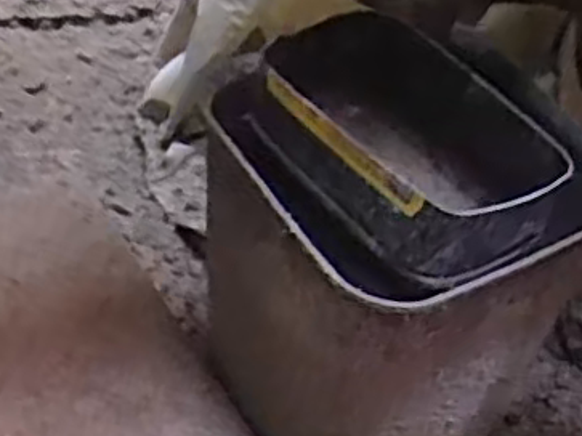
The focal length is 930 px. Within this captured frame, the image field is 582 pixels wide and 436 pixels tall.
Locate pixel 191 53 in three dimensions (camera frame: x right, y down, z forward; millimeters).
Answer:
(-98, -162, 943)

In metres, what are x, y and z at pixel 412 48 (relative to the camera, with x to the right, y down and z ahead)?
(0.082, -0.113, 0.631)

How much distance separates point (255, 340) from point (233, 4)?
1.175 ft

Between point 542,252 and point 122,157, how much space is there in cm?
59.6

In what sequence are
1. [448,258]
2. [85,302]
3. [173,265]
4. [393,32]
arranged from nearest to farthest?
[448,258] → [393,32] → [85,302] → [173,265]

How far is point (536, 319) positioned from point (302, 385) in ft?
0.53

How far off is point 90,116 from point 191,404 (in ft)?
1.50

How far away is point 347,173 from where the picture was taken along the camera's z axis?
1.797 feet

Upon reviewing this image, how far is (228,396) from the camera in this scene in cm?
72.5

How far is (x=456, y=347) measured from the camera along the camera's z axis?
0.57 meters

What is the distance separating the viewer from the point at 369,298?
0.49 metres

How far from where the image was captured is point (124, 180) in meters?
1.00

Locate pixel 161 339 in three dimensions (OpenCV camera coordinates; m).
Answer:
(-0.105, 0.099, 0.762)

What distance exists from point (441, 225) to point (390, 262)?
49 mm

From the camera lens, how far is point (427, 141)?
0.66 meters

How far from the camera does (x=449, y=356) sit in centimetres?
57.4

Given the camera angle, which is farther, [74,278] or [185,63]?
[185,63]

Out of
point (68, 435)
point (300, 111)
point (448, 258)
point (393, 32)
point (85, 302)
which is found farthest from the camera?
point (85, 302)

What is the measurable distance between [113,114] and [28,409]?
0.43 metres

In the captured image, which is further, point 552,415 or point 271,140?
point 552,415

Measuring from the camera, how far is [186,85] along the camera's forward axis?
0.98 metres

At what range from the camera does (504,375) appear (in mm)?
637

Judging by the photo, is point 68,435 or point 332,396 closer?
point 332,396
